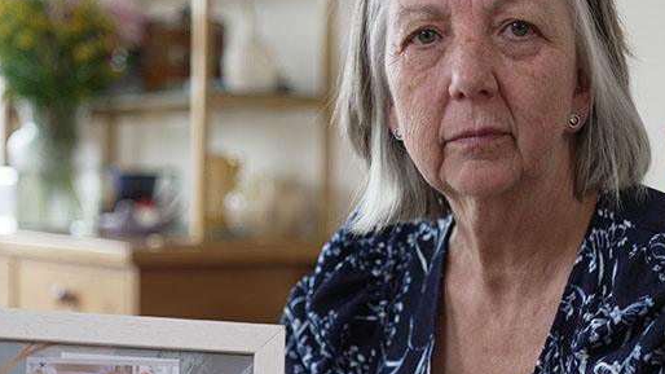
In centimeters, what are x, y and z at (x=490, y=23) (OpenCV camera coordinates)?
(15, -16, 117)

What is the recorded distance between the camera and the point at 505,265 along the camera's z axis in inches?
50.4

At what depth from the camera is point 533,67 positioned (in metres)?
1.17

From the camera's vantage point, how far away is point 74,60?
9.83 feet

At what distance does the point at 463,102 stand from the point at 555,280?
0.21 meters

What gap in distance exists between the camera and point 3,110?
3569 millimetres

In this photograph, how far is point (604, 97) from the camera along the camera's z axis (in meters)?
1.23

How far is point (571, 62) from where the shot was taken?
1.21 m

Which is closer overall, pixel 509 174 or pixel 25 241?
pixel 509 174

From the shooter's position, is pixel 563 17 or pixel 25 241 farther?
pixel 25 241

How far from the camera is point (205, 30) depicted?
268cm

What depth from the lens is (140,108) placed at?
3189 millimetres

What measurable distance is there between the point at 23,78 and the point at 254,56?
636 mm

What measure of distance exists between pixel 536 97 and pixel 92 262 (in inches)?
62.6

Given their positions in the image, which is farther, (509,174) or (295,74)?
(295,74)

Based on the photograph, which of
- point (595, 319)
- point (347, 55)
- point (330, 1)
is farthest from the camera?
point (330, 1)

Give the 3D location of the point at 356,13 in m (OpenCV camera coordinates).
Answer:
(0.03, -0.19, 1.36)

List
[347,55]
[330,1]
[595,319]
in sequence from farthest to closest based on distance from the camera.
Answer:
[330,1]
[347,55]
[595,319]

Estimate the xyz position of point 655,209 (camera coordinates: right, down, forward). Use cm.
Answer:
(32, 2, 120)

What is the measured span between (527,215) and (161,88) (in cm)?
192

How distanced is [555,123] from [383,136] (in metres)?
0.25

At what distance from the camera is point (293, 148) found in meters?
2.93

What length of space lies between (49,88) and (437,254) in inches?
72.5
